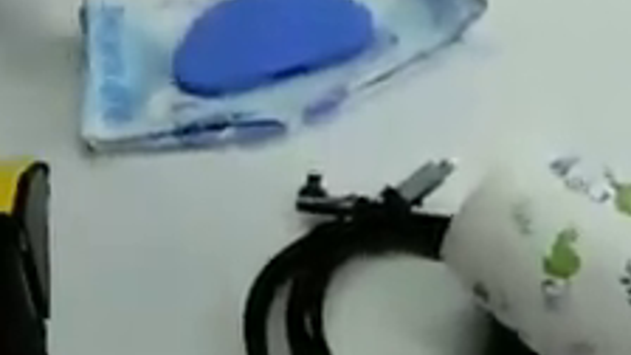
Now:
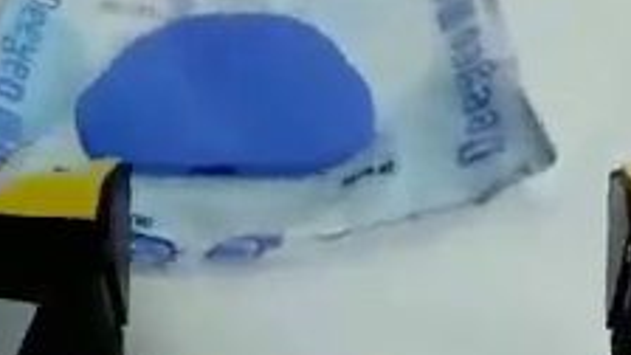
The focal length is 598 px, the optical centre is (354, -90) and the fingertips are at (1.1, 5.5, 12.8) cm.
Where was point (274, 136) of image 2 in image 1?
[319, 43]
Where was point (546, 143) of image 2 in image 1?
out of view
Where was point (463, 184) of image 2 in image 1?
[442, 33]
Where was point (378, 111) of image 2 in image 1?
[376, 15]
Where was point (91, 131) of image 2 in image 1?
[188, 77]
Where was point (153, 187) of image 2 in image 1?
[249, 95]
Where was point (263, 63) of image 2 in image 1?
[291, 9]
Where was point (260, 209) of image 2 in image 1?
[325, 86]
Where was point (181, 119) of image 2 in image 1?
[254, 51]
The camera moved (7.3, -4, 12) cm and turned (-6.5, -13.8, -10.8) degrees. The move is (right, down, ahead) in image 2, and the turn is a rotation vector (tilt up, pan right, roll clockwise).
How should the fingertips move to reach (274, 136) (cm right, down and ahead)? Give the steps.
Same point in image 1: (319, 43)
Lens distortion: large, but it has little effect on this depth
Corrected for the turn = (319, 43) rotated by (6.5, 13.8, 10.8) degrees = (445, -21)
Shift in x = 445 - 274 = 171 px
Pixels from centre = 445 - 354 = 91 px
Depth = (focal length * move right - pixels from centre * move ahead) / shift = (598 * 7.3 - 91 * 12) / 171 = (4365.4 - 1092) / 171 = 3273.4 / 171 = 19.1 cm
Right of the camera: about -2.7 cm
Down from the camera: about 7.7 cm
Offset = (right, down, depth) - fingertips = (-2.7, 7.7, 19.1) - (1.1, 5.5, 12.8) = (-3.8, 2.2, 6.3) cm
If I closed now, would that point be between the fingertips? no
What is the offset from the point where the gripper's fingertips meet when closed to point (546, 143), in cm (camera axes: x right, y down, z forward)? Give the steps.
Same point in image 1: out of view, so can't triangulate
Depth by eye: about 16.3 cm
Right of the camera: about 5.7 cm
Down from the camera: about 7.0 cm
Offset = (right, down, depth) - fingertips = (5.7, 7.0, 16.3) - (1.1, 5.5, 12.8) = (4.6, 1.5, 3.5) cm
If I closed now, would that point be between the fingertips? no
